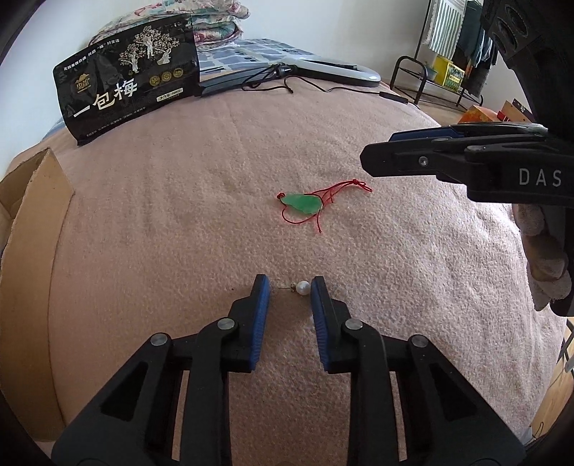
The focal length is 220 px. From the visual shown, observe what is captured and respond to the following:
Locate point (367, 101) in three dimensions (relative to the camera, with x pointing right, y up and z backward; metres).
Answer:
(0.143, 0.226, -0.336)

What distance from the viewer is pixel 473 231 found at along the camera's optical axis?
0.170m

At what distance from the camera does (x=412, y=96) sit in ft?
4.755

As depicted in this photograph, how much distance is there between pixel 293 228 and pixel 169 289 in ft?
0.302

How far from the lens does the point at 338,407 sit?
86 mm

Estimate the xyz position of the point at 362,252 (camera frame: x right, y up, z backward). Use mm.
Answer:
(51, -18, -145)

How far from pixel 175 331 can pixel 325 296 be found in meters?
0.085

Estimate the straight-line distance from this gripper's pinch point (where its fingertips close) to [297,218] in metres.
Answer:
0.049

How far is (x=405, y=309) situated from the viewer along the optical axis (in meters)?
0.122

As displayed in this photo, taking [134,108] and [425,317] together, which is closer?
[425,317]

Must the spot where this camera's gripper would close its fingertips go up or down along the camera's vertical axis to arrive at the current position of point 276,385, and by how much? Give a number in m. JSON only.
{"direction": "down", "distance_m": 0.047}

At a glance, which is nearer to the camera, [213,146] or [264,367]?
[264,367]

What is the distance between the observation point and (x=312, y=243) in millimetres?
146

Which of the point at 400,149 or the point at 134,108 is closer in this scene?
the point at 400,149

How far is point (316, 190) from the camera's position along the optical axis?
0.178 meters

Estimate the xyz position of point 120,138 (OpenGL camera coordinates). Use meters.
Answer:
(-0.225, 0.117, -0.217)

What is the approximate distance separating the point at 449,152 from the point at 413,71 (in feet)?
7.349

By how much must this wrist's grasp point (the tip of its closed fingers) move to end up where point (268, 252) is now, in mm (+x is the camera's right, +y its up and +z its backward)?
(-12, 18, -9)

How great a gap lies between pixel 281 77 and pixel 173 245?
39.2 centimetres

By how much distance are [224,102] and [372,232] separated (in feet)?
0.890

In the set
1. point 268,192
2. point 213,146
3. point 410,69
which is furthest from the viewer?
point 410,69

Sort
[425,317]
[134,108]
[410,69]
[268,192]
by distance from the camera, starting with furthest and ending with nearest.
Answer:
1. [410,69]
2. [134,108]
3. [268,192]
4. [425,317]

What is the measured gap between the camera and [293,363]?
0.329 feet

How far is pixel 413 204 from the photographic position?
0.180 metres

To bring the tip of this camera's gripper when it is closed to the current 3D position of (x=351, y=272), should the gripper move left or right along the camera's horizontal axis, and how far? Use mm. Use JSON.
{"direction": "right", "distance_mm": 41}

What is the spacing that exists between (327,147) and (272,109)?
11.1 cm

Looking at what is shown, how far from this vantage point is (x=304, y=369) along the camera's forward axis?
0.325ft
